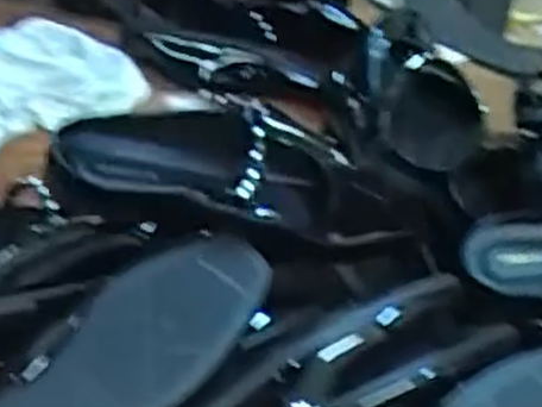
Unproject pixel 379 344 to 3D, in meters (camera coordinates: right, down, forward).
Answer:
(0.063, 0.081, 0.512)

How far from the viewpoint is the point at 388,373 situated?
51.0 centimetres

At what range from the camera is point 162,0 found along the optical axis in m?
1.014

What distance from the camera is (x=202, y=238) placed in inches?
21.28

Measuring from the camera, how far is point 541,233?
0.626 meters

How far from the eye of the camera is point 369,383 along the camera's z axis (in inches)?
20.02

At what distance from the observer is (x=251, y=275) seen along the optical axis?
52.3cm

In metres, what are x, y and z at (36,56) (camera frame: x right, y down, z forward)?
(-0.221, -0.140, 0.868)

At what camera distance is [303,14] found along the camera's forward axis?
970 mm

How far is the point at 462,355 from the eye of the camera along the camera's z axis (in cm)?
52.5

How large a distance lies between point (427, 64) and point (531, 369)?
0.276 meters

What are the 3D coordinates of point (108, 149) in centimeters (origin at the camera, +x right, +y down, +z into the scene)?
(-9.6, -3.2, 54.4)

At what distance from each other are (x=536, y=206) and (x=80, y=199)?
0.306 meters

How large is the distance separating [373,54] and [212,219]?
0.415 metres

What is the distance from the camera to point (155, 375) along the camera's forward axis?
51.5cm
